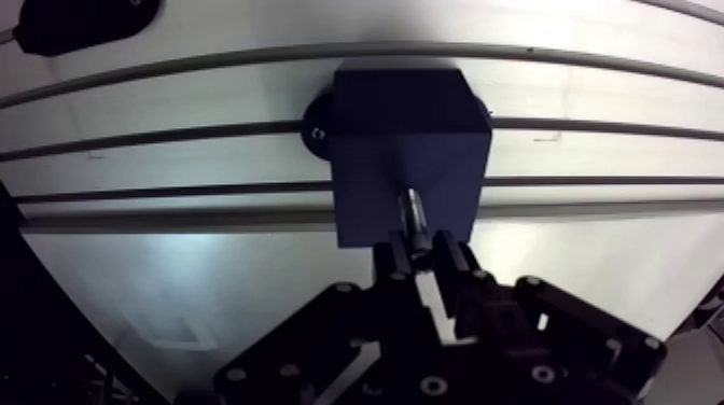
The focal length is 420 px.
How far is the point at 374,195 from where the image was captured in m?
0.20

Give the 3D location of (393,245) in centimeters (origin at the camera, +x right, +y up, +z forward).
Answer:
(1.9, -1.5, 16.3)

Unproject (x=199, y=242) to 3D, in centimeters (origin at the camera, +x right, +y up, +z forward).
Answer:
(-11.7, -2.9, 31.5)

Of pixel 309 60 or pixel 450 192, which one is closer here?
pixel 450 192

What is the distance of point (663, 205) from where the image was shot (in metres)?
0.30

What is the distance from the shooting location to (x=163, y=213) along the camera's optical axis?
31.1 centimetres

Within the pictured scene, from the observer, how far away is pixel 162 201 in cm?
30.1

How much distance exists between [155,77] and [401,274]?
7.66 inches

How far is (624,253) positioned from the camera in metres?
0.33

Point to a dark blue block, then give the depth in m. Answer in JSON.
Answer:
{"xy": [407, 152], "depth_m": 0.185}

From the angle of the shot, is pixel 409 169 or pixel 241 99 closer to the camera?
pixel 409 169

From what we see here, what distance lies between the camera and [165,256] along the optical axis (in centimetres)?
32.9

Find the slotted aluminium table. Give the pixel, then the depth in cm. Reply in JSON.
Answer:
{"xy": [603, 98], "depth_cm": 23.4}

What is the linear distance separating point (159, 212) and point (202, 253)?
48 mm

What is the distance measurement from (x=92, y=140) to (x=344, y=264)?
0.22 meters

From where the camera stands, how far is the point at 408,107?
0.20 meters

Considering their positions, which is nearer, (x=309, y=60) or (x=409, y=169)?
(x=409, y=169)

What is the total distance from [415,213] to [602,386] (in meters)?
0.12

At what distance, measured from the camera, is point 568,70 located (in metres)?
0.22
